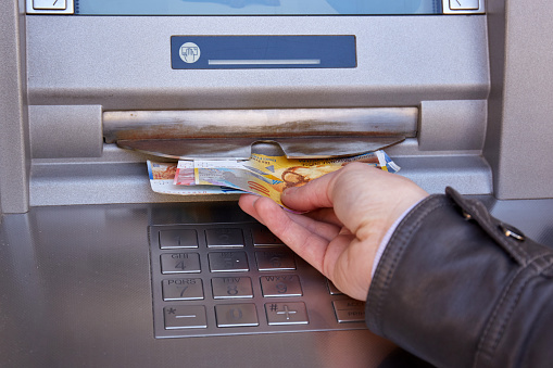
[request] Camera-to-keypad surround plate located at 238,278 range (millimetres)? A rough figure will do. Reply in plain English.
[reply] Looking through the camera, the keypad surround plate located at 238,278 is about 478 millimeters away.
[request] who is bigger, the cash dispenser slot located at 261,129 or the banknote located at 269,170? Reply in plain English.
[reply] When the cash dispenser slot located at 261,129 is compared to the banknote located at 269,170, the one with the greater longest dimension is the cash dispenser slot.
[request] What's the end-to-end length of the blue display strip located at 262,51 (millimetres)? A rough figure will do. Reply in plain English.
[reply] Measured end to end, the blue display strip located at 262,51 is approximately 113 millimeters.
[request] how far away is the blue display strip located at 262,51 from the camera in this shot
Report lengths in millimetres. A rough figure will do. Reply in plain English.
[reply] Seen from the camera, the blue display strip located at 262,51 lies at a depth of 558 millimeters.
